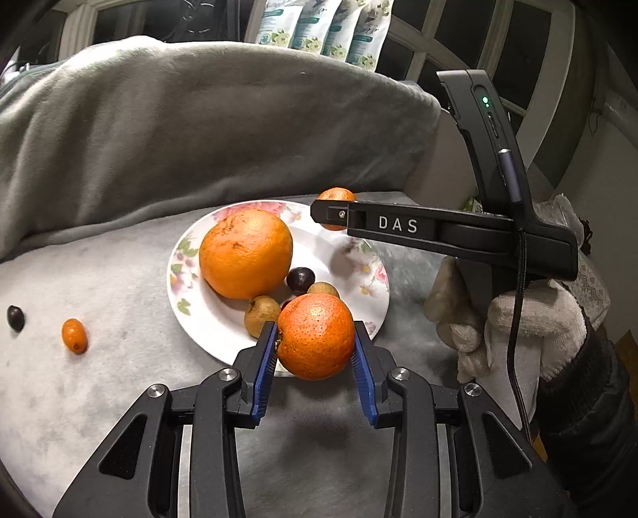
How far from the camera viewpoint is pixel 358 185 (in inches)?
14.43

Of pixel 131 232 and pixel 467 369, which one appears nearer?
pixel 467 369

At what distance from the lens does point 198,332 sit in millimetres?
137

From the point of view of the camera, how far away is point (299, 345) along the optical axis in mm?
96

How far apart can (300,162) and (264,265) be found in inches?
7.64

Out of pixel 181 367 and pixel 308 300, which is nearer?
pixel 308 300

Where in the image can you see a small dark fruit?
(16, 318)

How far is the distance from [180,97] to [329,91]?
0.547 ft

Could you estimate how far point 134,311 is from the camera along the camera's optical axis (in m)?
0.157

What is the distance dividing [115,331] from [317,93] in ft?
1.019

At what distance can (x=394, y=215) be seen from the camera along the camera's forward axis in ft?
0.351

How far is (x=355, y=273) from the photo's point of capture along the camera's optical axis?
21.7 centimetres

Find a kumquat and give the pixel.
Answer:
(74, 336)

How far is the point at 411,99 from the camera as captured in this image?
11.26 inches

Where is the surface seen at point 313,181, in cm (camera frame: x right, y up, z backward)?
(-0.1, 11.6, -32.9)

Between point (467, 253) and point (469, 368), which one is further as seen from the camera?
point (469, 368)

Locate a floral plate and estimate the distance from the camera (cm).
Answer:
[178,275], 16.2 cm

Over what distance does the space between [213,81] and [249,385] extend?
9.87 inches

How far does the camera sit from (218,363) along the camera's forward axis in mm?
151

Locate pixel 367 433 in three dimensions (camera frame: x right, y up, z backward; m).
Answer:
(0.035, -0.113, -0.134)
